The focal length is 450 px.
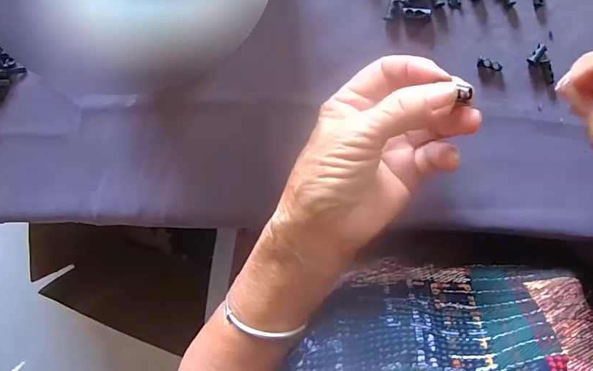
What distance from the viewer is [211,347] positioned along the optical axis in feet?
0.925

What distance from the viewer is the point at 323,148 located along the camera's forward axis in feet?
0.739

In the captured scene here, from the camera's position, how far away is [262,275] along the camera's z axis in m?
0.257

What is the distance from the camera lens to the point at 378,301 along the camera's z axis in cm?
26.4

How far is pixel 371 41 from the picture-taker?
11.24 inches

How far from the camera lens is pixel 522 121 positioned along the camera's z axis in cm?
26.7

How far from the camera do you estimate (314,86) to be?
0.300 metres
